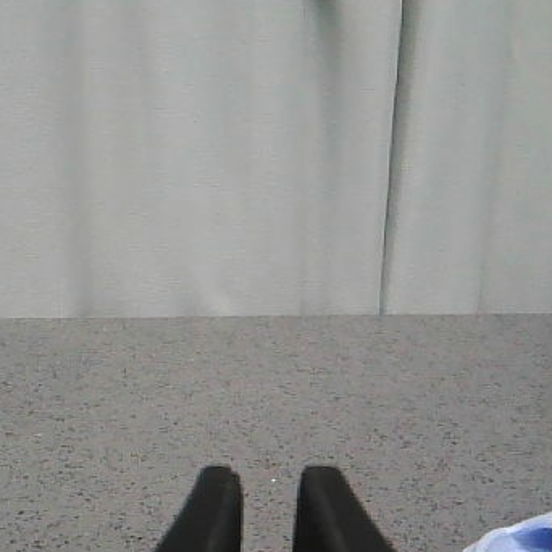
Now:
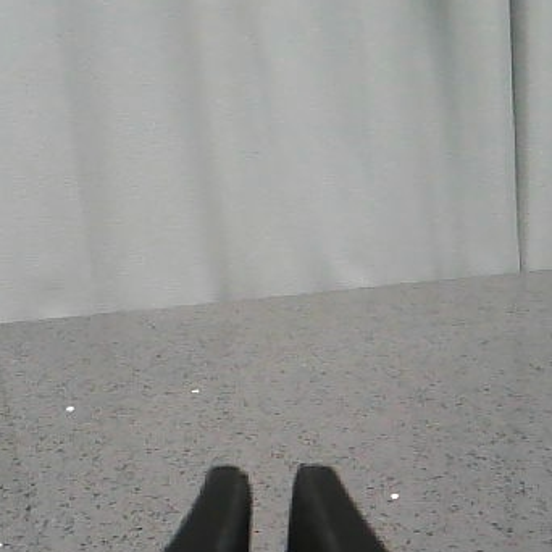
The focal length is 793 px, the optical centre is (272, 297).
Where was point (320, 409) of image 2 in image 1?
[167, 467]
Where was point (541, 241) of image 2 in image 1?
[402, 287]
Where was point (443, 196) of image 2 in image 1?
[315, 233]
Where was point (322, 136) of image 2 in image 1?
[202, 161]
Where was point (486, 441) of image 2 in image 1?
hidden
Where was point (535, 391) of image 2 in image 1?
[376, 463]
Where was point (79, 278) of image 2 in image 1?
out of view
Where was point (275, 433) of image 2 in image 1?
[117, 495]
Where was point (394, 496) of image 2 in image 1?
out of view
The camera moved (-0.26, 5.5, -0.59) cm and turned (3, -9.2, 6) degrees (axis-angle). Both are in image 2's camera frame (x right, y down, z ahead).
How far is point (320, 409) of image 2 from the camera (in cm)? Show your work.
Same point in image 1: (167, 467)
Lens distortion: small
With the camera's turn undone = (167, 467) rotated by (-3, 9.2, -6) degrees = (315, 513)
Disparity in y = 513 - 409 = 104 px
Pixels from centre = 513 - 297 = 216 px
Depth = (focal length * move down - pixels from centre * move ahead) / disparity = (793 * 5.5 - 216 * (-0.59)) / 104 = (4361.5 - (-127.44)) / 104 = 4488.94 / 104 = 43.2 cm
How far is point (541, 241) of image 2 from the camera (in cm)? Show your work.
Same point in image 1: (402, 287)
Lens distortion: small
With the camera's turn undone = (402, 287) rotated by (-3, 9.2, -6) degrees = (538, 308)
Disparity in y = 308 - 241 = 67 px
Pixels from centre = 308 - 297 = 11 px
Depth = (focal length * move down - pixels from centre * move ahead) / disparity = (793 * 5.5 - 11 * (-0.59)) / 67 = (4361.5 - (-6.49)) / 67 = 4367.99 / 67 = 65.2 cm
